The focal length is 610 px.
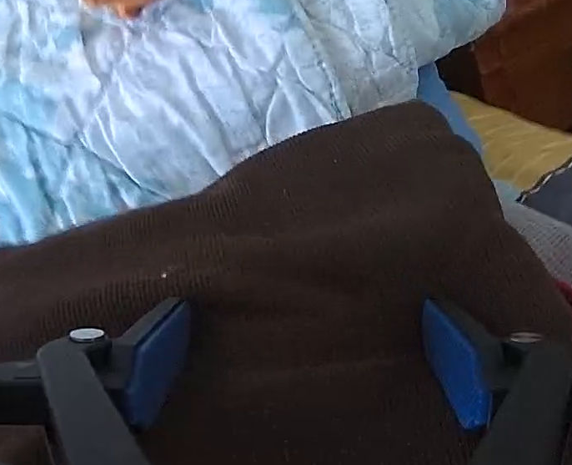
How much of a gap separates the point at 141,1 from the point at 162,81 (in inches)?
3.11

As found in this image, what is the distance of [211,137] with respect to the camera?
33.1 centimetres

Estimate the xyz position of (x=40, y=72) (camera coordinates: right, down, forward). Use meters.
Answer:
(-0.156, -0.099, 0.364)

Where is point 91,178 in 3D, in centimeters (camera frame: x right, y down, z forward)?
(-10.7, -2.8, 33.0)

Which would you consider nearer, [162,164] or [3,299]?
[3,299]

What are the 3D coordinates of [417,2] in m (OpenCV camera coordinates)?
(0.085, -0.149, 0.379)

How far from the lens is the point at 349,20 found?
1.152 feet

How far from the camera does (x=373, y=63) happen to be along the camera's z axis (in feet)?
1.16

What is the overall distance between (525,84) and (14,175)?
2.429 ft

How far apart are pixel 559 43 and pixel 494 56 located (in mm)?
131

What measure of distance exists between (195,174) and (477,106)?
52.2 centimetres

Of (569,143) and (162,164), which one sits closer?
(162,164)

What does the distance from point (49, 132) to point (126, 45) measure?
0.07 m

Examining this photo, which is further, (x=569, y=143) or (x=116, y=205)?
(x=569, y=143)

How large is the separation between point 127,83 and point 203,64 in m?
0.04

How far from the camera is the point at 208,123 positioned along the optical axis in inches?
13.05

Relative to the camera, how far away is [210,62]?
0.34 m

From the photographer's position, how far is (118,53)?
35.5cm

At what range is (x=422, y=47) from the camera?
14.97 inches

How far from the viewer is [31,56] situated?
1.243 feet

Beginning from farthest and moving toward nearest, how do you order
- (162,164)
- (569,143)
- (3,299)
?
(569,143), (162,164), (3,299)

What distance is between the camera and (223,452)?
12.3 centimetres

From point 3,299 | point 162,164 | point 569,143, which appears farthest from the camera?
point 569,143
